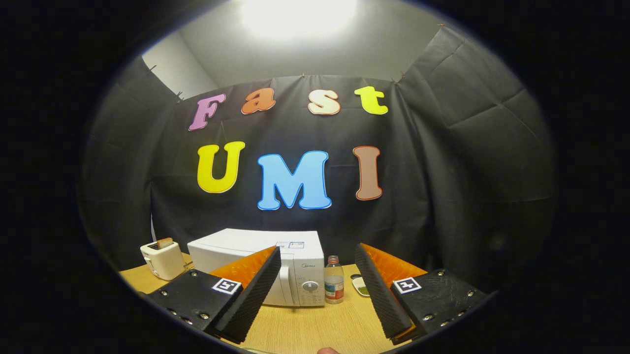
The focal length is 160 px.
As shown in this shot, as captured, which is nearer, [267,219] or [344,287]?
[344,287]

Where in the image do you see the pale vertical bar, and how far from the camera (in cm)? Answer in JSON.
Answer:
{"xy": [287, 287], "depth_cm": 30.7}

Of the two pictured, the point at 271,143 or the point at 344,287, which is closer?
the point at 344,287

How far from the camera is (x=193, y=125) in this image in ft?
2.51

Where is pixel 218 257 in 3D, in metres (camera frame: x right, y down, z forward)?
(-0.252, 0.213, 0.303)

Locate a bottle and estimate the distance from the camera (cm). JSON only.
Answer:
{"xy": [334, 280], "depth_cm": 35.7}

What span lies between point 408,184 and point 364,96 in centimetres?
64.7

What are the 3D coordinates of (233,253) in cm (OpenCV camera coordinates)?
(-20.5, 19.2, 31.2)

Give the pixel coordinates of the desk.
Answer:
(315, 329)

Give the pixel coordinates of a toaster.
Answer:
[163, 258]

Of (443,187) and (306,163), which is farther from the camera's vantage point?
(306,163)

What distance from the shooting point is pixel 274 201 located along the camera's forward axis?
2.388ft

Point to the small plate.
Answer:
(362,287)

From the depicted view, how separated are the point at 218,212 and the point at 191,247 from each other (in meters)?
0.43

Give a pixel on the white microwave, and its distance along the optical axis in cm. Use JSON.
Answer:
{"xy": [301, 261], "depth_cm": 32.4}

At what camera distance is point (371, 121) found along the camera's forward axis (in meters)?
0.80

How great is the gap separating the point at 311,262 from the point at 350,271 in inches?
15.10

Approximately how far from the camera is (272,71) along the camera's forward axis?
1.05 meters

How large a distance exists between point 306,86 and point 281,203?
2.668 ft

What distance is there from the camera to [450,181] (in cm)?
50.7

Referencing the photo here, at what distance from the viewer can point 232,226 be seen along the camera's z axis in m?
0.70

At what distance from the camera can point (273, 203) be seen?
0.73m

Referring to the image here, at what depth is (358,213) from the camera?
0.74m
